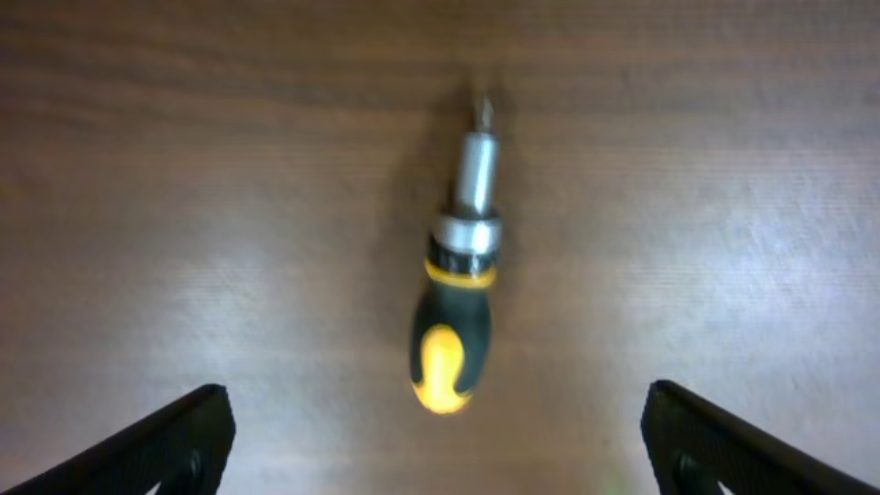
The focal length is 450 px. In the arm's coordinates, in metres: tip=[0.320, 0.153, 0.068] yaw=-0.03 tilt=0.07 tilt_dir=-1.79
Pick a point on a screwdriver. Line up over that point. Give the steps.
Screwdriver: at (454, 318)
Spot straight below the gripper: (441, 262)
Gap right in the image ≈ 0.005 m
Gap up in the image ≈ -0.020 m
Image right, in the arm's axes = (cos(yaw), sin(yaw)) = (cos(-0.03), sin(-0.03)) = (1.000, -0.030)
Image up, in the arm's axes = (-sin(yaw), cos(yaw)) = (0.030, 1.000)
Move = gap right · image right + gap up · image up = 0.005 · (1.000, -0.030) + (-0.020) · (0.030, 1.000) = (0.004, -0.020) m
New position = tip + move = (0.320, 0.153) + (0.004, -0.020) = (0.324, 0.133) m
Distance to move = √(0.004² + (-0.020)²) = 0.02040 m
Lined up to begin with (within 0.02 m)? 0.02040 ≥ 0.02, so no
